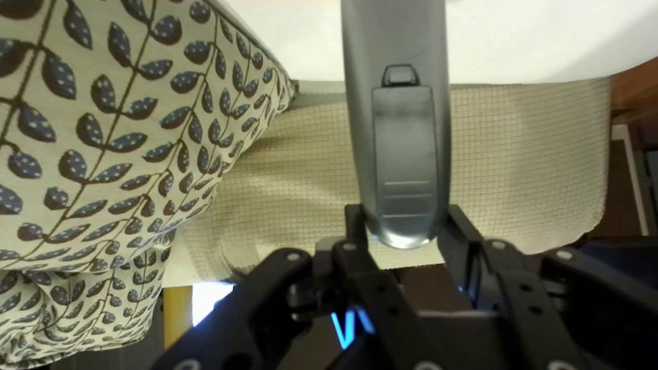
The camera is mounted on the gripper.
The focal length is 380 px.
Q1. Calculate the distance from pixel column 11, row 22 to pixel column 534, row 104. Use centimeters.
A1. 43.6 centimeters.

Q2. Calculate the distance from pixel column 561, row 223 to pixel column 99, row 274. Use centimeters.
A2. 49.0 centimeters.

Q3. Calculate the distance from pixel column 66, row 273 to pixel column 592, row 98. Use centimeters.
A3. 53.5 centimeters.

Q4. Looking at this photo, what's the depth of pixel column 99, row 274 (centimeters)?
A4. 33.4 centimeters.

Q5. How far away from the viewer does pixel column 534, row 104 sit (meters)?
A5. 0.411 meters.

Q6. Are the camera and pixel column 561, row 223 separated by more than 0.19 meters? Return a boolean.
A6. True

